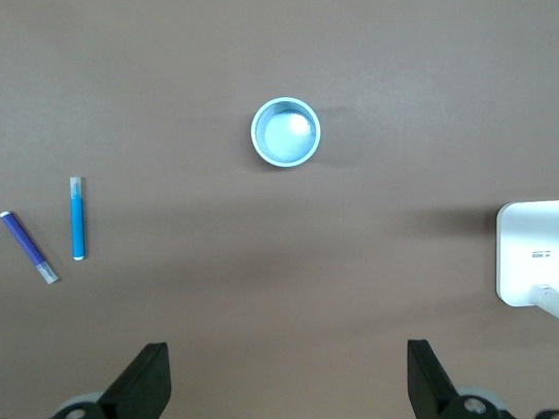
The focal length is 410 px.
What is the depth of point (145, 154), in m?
0.62
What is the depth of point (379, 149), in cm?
62.4
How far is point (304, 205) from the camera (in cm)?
63.5
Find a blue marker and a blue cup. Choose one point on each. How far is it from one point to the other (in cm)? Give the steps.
Blue marker: pixel (10, 220), depth ≈ 62.5 cm
Blue cup: pixel (286, 125), depth ≈ 61.4 cm
Difference in the image plane ≈ 45.6 cm
Depth difference = 62.5 − 61.4 = 1.1 cm
Total distance = √(difference in the image plane² + depth difference²) = √(45.6² + 1.1²) = 45.6 cm
